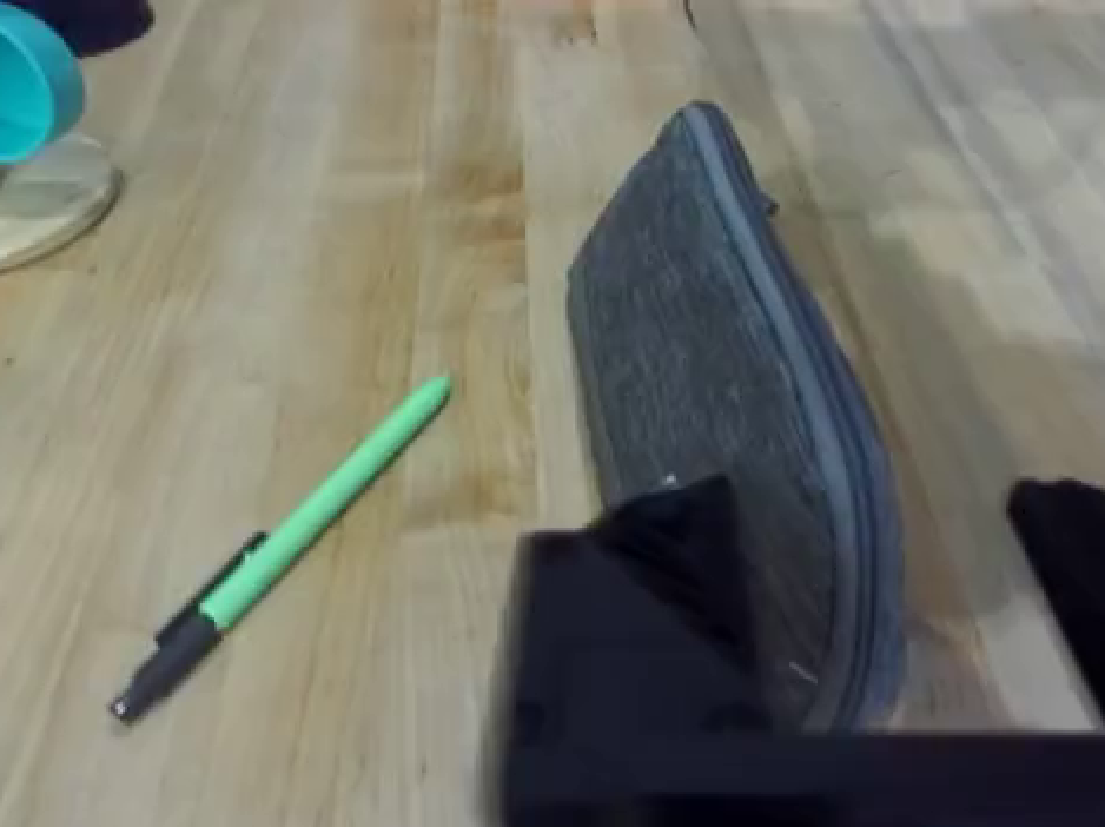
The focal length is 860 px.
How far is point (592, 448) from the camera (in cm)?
30.5
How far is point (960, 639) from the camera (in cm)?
27.0
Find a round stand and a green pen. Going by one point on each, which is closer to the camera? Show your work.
Round stand: at (12, 210), depth ≈ 36.0 cm
Green pen: at (192, 634), depth ≈ 24.9 cm
Depths: 24.9 < 36.0
Closer: green pen
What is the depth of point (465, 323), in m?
0.346
